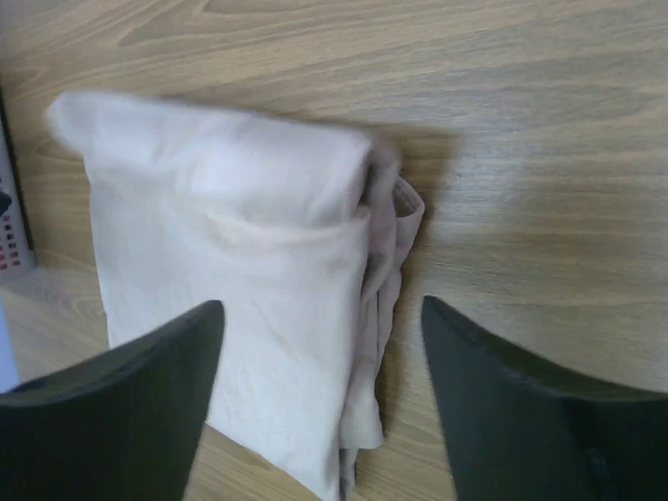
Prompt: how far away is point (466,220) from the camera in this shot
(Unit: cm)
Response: Around 18.7 cm.

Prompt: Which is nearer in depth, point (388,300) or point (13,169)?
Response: Looks like point (388,300).

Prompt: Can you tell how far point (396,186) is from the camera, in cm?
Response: About 19.8 cm.

